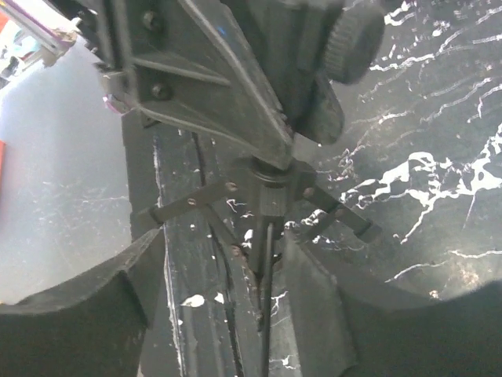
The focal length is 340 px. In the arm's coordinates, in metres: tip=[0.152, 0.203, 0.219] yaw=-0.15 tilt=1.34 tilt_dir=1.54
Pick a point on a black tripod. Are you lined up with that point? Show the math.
Black tripod: at (270, 188)
Spot straight below the gripper: (327, 296)
Gap right in the image ≈ 0.024 m (measured in the arm's xy plane; from this camera angle, the point appears left of the landing spot)
Gap up in the image ≈ 0.016 m
Image right, in the arm's axes = (cos(yaw), sin(yaw)) = (cos(-0.15), sin(-0.15)) = (0.989, -0.149)
Image up, in the arm's axes = (-sin(yaw), cos(yaw)) = (0.149, 0.989)
Move = gap right × image right + gap up × image up = 0.024 × (0.989, -0.149) + 0.016 × (0.149, 0.989) = (0.026, 0.012) m
New position = tip + move = (0.152, 0.203) + (0.026, 0.012) = (0.178, 0.215) m
Length of the move = √(0.026² + 0.012²) = 0.029 m
Lined up (within 0.02 m)? 0.029 ≥ 0.02, so no
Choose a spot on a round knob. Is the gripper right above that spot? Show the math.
Round knob: at (358, 31)
Spot straight below the gripper: (327, 296)
Gap right in the image ≈ 0.070 m
Gap up in the image ≈ 0.032 m
Image right, in the arm's axes = (cos(yaw), sin(yaw)) = (cos(-0.15), sin(-0.15)) = (0.989, -0.149)
Image up, in the arm's axes = (-sin(yaw), cos(yaw)) = (0.149, 0.989)
Move = gap right × image right + gap up × image up = 0.070 × (0.989, -0.149) + 0.032 × (0.149, 0.989) = (0.074, 0.021) m
New position = tip + move = (0.152, 0.203) + (0.074, 0.021) = (0.226, 0.224) m
Length of the move = √(0.074² + 0.021²) = 0.077 m
Lined up (within 0.02 m)? 0.077 ≥ 0.02, so no
